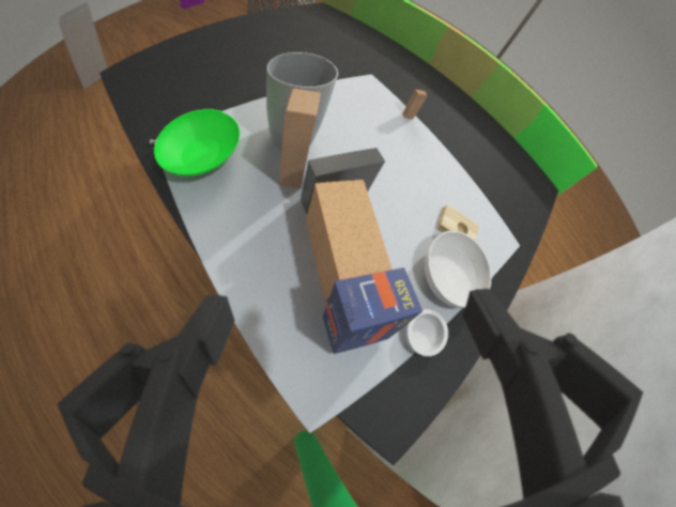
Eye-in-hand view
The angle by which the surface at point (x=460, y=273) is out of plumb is 90°.
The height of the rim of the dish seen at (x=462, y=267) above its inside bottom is 22 mm.
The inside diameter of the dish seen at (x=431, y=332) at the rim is 44 mm.
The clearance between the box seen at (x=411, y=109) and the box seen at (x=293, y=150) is 221 mm.
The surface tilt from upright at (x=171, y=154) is 56°.
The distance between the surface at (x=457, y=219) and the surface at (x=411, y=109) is 214 mm.
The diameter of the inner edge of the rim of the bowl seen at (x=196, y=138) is 114 mm.
